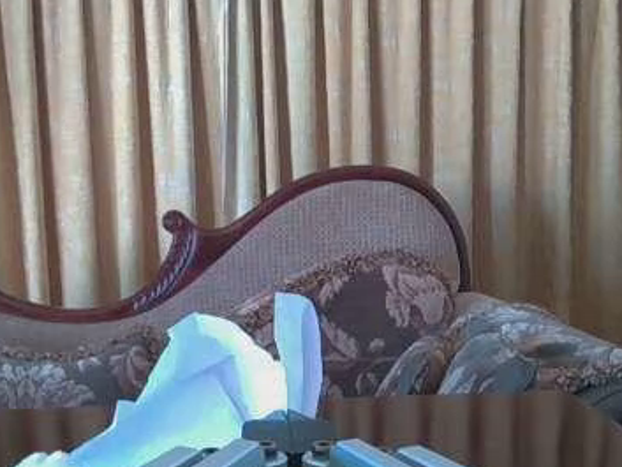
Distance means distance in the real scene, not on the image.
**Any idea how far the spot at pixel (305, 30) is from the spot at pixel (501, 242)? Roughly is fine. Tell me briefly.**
Somewhere around 3 ft.

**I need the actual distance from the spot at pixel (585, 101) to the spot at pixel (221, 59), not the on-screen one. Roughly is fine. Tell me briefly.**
Just about 4 ft.

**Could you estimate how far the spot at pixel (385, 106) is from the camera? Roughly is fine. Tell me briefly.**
Roughly 8 ft from the viewpoint.

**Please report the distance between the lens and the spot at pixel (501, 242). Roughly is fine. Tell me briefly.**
Maybe 8 ft.

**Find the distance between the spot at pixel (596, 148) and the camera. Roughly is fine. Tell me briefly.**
The spot at pixel (596, 148) sits about 9 ft away.

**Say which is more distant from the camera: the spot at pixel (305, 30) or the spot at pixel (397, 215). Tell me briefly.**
The spot at pixel (305, 30).

